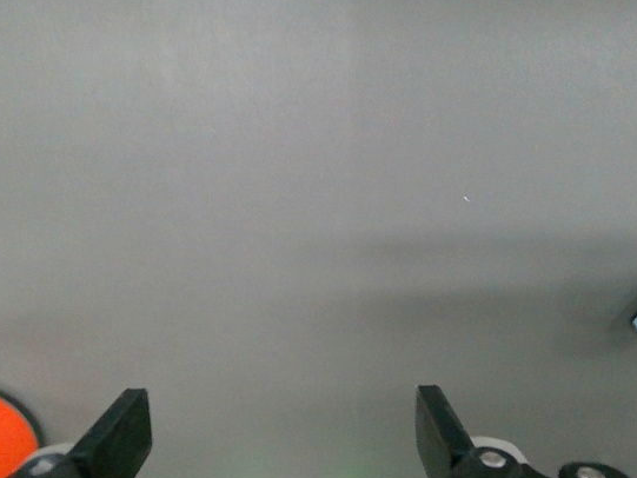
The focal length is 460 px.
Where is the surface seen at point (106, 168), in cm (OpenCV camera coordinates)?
(-25.4, -8.4, 54.3)

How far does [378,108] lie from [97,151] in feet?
1.101

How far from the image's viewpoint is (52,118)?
52.8 cm

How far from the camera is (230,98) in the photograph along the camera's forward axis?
0.525 meters

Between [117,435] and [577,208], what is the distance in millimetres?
583

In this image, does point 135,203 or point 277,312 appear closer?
point 135,203

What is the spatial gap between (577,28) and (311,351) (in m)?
0.495

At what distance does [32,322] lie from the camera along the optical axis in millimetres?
588

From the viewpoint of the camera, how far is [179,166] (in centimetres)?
54.3

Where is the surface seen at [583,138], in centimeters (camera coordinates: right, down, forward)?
(31.3, -11.9, 54.0)

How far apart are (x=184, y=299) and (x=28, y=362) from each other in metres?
0.234

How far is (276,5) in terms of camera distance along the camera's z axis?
502mm

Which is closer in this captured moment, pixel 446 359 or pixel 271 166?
pixel 271 166

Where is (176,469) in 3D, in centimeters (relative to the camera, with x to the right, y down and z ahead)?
(-20.5, 33.1, 64.4)

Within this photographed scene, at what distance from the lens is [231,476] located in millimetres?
648

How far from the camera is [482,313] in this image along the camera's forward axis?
1.946ft

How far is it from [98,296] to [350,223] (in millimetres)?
336

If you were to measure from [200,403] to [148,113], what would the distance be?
15.11 inches

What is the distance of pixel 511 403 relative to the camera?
62.4 cm

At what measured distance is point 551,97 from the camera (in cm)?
52.8
